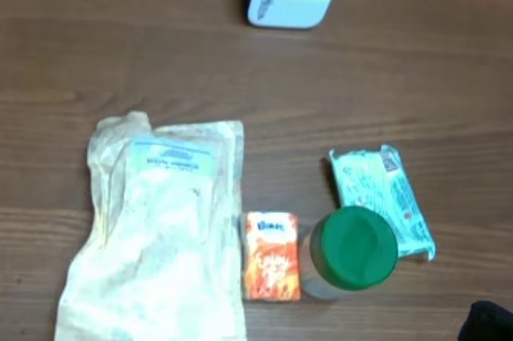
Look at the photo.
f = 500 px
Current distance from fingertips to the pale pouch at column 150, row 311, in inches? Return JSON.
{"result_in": 13.0}
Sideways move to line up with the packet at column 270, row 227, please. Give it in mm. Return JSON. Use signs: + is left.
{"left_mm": -42}
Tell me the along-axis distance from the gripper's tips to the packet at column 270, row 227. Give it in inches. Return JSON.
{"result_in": 11.6}
